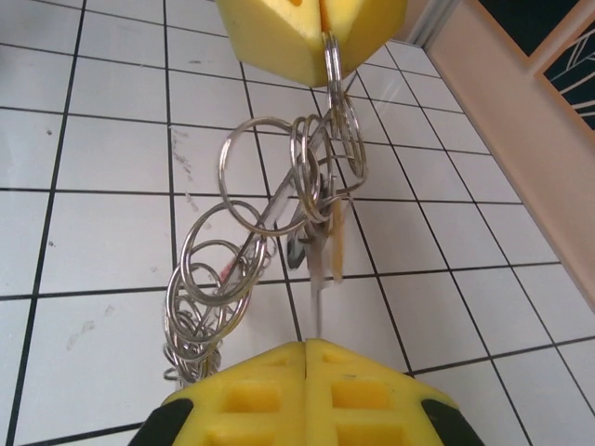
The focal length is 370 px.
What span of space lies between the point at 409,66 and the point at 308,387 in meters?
0.730

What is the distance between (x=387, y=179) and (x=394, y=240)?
0.095 metres

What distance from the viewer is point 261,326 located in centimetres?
31.3

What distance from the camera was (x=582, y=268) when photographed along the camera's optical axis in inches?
20.14

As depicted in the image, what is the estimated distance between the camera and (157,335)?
0.281 metres

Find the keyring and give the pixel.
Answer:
(247,228)

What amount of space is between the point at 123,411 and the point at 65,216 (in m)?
0.169

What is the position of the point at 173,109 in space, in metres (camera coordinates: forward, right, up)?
(0.423, -0.143, 0.136)

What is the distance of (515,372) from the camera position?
371 mm

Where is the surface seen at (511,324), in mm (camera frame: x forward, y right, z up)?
(404, 238, -109)

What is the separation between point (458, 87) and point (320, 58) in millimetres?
744

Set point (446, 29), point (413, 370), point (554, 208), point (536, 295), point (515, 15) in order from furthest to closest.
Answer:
1. point (446, 29)
2. point (515, 15)
3. point (554, 208)
4. point (536, 295)
5. point (413, 370)

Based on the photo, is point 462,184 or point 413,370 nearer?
point 413,370

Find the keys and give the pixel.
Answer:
[336,241]

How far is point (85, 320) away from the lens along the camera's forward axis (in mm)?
271

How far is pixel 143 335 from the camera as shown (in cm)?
27.8

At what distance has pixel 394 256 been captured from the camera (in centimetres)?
40.6

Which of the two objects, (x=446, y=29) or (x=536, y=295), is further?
(x=446, y=29)

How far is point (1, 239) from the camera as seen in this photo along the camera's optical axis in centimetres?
28.4
